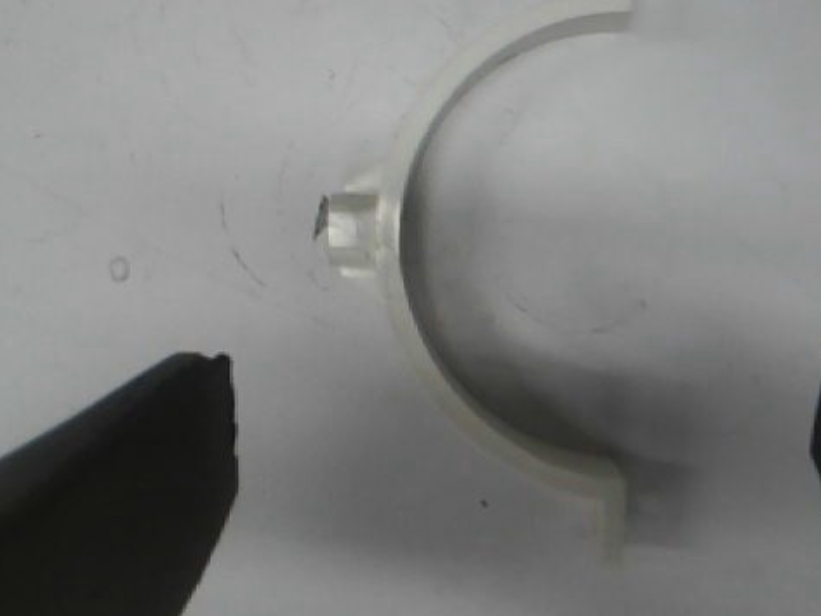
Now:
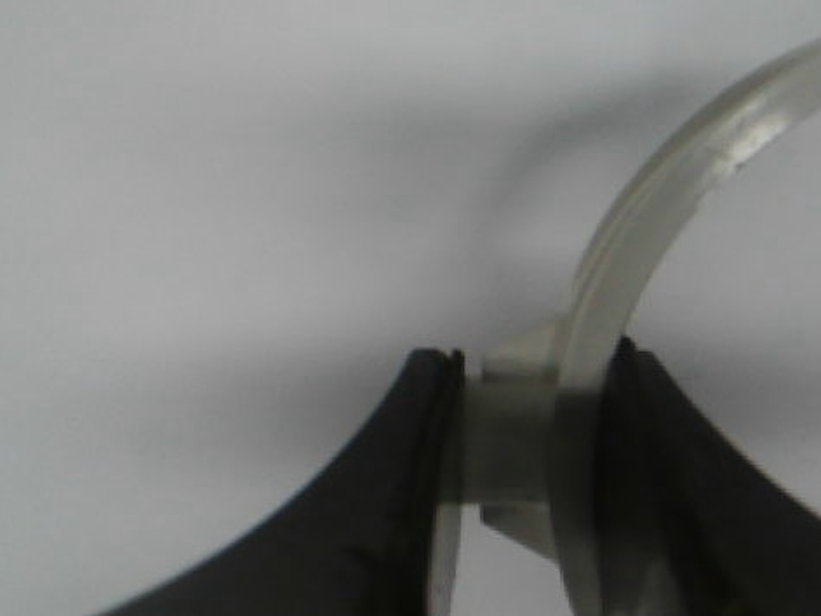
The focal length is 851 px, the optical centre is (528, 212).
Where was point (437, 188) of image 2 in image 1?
out of view
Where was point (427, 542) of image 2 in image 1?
on the gripper
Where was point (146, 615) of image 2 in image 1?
on the gripper
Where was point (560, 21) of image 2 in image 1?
out of view
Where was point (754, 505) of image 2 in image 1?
on the gripper
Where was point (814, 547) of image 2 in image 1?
on the gripper
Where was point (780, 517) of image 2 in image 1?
on the gripper
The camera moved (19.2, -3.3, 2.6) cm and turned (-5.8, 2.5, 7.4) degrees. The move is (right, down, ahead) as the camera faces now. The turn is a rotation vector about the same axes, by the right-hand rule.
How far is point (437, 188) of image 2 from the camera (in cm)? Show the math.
Match in image 1: out of view, so can't triangulate
Estimated depth ≈ 21.9 cm
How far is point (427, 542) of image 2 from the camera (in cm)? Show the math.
Match in image 1: it moves with the camera, so can't triangulate
Estimated depth ≈ 8.4 cm
